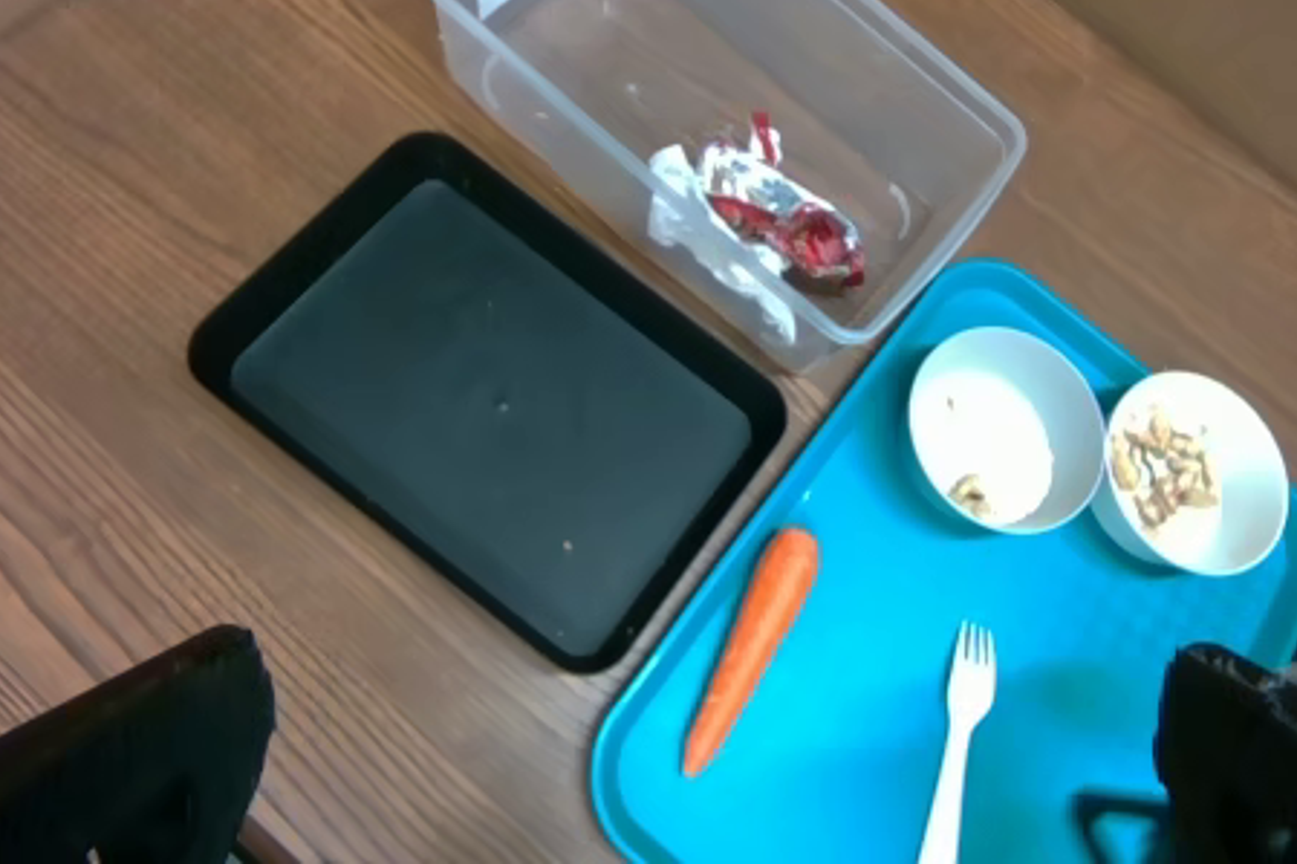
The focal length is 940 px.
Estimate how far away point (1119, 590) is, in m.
0.560
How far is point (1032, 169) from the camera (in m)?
0.656
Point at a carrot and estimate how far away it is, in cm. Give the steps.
Pixel: (787, 564)
Edges: (684, 773), (805, 533)
Apparent size = √((805 − 684)² + (773 − 533)²) = 269 px
True size ≈ 13.6 cm
Depth = focal length × true size ÷ apparent size = 940 × 13.6 ÷ 269 = 47.5 cm
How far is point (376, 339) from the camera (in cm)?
52.2
